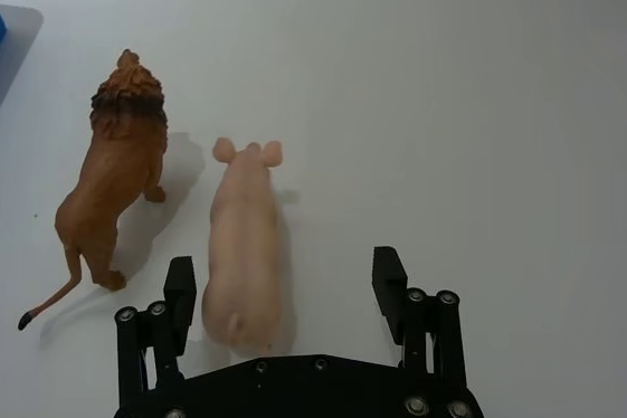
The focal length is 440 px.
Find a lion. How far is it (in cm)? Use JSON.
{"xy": [119, 179], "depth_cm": 18.6}
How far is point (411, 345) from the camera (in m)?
0.134
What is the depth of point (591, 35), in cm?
30.7
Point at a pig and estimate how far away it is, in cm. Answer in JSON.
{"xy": [245, 241], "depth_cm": 18.2}
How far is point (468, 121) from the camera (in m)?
0.269
